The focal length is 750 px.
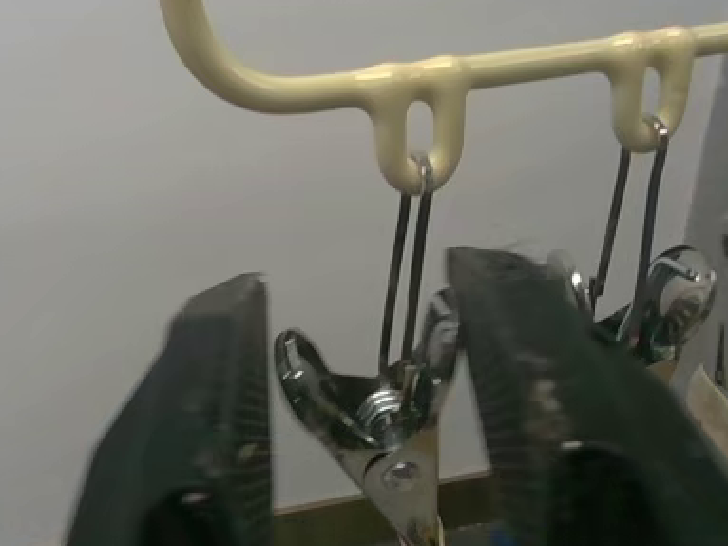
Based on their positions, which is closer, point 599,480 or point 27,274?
point 599,480

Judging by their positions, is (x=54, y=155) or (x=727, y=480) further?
(x=54, y=155)

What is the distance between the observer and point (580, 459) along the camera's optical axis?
0.07 meters

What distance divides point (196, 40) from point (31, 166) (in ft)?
1.80

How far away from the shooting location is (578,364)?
76 mm

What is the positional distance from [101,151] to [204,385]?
2.033 ft

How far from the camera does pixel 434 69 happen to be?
0.386 ft

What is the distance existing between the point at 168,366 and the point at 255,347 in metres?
0.01

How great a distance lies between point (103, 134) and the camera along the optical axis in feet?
2.10

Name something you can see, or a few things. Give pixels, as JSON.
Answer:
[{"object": "end metal clip", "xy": [381, 413]}]

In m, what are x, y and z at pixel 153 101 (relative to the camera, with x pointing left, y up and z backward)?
(0.182, 0.148, -0.642)

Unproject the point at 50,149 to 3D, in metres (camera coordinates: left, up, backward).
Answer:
(0.269, 0.106, -0.633)

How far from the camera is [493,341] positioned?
3.23 inches

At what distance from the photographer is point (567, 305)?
0.280 feet

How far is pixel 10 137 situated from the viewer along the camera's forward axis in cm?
62.1

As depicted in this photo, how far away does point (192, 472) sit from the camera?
0.07 meters

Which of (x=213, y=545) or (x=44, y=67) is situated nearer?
(x=213, y=545)
